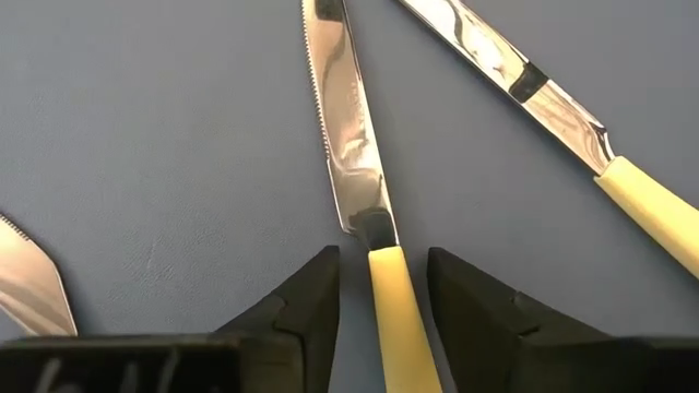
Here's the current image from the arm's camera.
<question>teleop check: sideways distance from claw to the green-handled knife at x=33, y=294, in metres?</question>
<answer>0.097 m to the left</answer>
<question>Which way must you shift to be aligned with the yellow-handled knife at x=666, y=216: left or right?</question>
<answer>right</answer>
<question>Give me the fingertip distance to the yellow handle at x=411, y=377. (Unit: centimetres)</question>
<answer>3.4 cm</answer>
